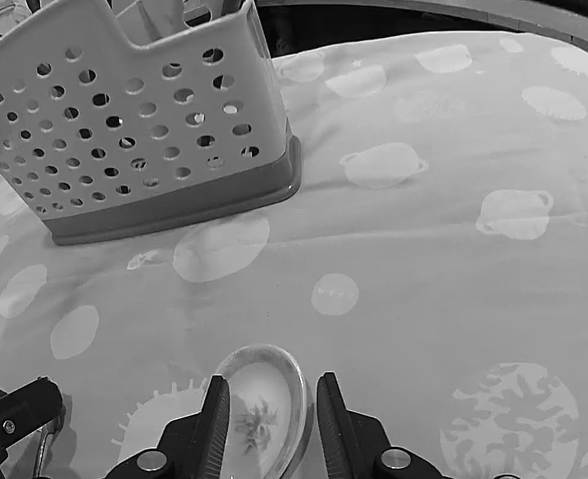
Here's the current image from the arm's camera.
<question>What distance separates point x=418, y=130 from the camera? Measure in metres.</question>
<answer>0.223 metres</answer>
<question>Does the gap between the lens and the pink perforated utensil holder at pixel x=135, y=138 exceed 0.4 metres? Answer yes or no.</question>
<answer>no</answer>
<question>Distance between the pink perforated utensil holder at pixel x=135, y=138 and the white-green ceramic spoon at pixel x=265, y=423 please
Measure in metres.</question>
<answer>0.146 metres</answer>
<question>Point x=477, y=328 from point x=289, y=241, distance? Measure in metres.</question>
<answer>0.095 metres</answer>
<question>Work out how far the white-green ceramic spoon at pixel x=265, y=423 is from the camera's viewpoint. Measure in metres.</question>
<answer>0.123 metres</answer>
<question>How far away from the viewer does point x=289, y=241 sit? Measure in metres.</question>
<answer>0.185 metres</answer>
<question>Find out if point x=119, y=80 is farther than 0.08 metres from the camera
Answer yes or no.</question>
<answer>yes</answer>
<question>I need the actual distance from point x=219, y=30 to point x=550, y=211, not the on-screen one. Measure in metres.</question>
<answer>0.170 metres</answer>
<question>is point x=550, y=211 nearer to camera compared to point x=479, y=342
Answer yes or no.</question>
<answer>no</answer>
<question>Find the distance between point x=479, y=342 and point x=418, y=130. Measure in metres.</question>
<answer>0.141 metres</answer>
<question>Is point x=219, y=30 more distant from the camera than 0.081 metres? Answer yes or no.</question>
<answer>yes</answer>
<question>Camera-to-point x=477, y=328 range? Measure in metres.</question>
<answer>0.131 metres</answer>
